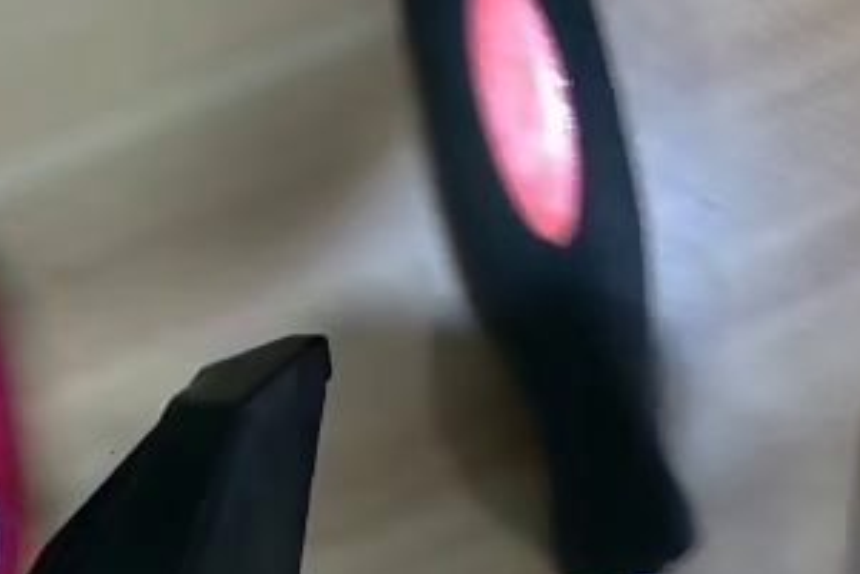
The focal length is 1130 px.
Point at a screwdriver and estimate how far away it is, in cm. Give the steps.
Pixel: (538, 218)
Edge pixels: (490, 336), (648, 297)
Size in the image = sqrt((648 - 490)^2 + (336 - 297)^2) = 163 px
Actual size ≈ 2.0 cm
Depth = focal length * actual size / size in the image = 1130 * 2.0 / 163 = 13.9 cm
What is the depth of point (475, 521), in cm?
14.4
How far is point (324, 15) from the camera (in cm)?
14.7
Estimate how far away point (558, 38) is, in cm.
12.9
